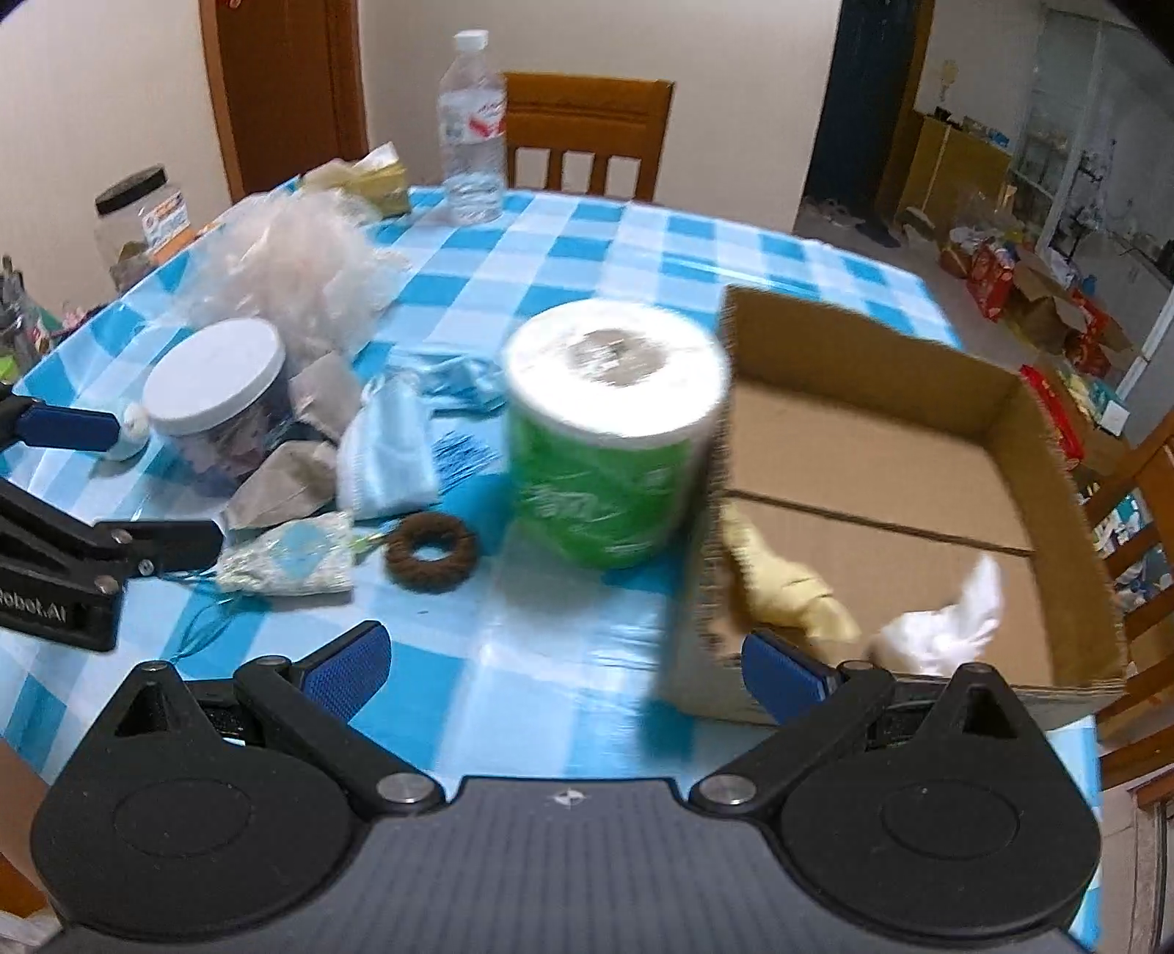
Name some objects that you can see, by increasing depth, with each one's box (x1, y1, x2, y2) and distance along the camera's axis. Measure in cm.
1. white plastic packet: [870, 553, 1004, 677], 20.5 cm
2. green tissue canister: [503, 299, 729, 569], 20.9 cm
3. brown hair tie: [385, 511, 478, 593], 27.2 cm
4. blue face mask: [337, 372, 440, 520], 28.4 cm
5. crumpled plastic bag: [172, 190, 409, 374], 30.5 cm
6. cardboard box: [661, 288, 1125, 728], 32.0 cm
7. blue face mask: [386, 345, 506, 415], 33.6 cm
8. clear plastic bottle: [438, 30, 506, 225], 42.0 cm
9. wooden chair: [506, 73, 674, 202], 75.9 cm

